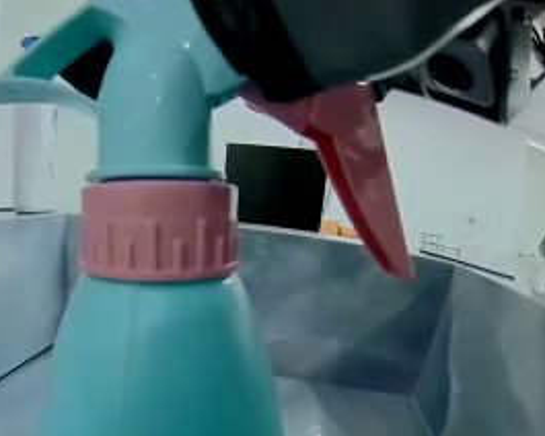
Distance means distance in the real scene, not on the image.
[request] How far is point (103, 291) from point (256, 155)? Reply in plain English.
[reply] 130.6 cm
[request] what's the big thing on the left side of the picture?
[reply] a spray bottle
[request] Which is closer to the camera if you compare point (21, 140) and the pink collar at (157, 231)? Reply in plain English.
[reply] The nearer one is the pink collar at (157, 231).
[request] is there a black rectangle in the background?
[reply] yes, there's a black rectangle against the white wall.
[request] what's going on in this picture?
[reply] a teal and pink spray bottle is seen up close in front of a shiny grey surface, with a dark gripper part near the top.
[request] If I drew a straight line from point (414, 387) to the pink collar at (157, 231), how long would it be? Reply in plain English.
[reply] Just about 30.9 cm.
